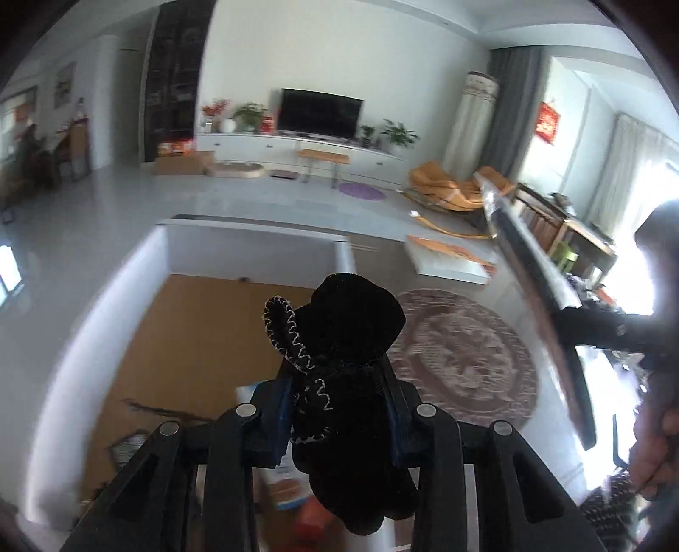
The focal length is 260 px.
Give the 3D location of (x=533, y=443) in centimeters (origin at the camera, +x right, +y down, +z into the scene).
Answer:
(32.5, 23.8, 27.8)

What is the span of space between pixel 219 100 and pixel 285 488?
3.282 meters

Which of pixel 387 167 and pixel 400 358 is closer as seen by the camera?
pixel 400 358

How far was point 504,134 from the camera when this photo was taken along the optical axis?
187.6cm

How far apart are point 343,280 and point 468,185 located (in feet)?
8.500

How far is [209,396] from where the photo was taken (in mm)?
270

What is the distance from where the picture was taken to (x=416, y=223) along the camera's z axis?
7.124 ft

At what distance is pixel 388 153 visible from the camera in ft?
8.492

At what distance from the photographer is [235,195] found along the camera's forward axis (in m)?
2.068

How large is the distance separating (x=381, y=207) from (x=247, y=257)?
6.881 ft

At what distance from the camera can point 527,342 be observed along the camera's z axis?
46.3 cm

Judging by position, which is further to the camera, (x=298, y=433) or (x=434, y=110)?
(x=434, y=110)

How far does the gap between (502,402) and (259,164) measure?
2951 mm

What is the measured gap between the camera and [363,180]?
8.849ft

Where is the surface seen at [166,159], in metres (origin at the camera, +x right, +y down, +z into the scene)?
(-1.834, -1.505, 2.165)

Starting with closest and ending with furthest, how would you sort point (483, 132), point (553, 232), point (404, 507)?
point (404, 507) < point (553, 232) < point (483, 132)

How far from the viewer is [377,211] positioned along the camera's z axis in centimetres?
219.9
